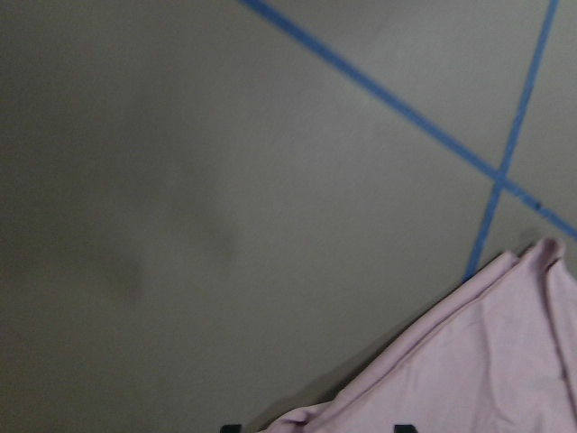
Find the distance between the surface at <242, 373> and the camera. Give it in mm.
239 millimeters
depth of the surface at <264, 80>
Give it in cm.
24.7 centimeters
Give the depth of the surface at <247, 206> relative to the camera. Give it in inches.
9.5 inches
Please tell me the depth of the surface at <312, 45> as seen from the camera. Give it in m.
0.258 meters
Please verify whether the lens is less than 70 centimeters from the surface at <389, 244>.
yes
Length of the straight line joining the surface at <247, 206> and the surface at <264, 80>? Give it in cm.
7.5 centimeters
